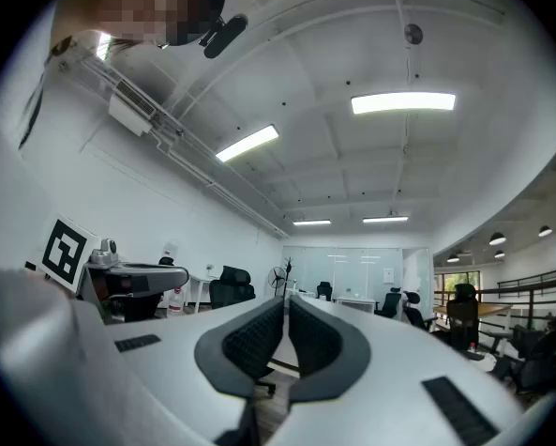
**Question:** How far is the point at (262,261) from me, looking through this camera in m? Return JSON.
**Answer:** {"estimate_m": 4.94}

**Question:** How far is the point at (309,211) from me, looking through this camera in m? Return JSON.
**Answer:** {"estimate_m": 5.26}

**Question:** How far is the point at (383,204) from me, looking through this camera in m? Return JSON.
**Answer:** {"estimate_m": 3.73}

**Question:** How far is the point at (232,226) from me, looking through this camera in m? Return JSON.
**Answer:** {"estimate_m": 4.03}

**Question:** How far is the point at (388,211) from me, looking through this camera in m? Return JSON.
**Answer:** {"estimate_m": 3.97}

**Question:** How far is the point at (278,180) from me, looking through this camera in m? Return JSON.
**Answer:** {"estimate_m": 3.85}

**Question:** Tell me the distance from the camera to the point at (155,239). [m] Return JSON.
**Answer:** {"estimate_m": 2.34}

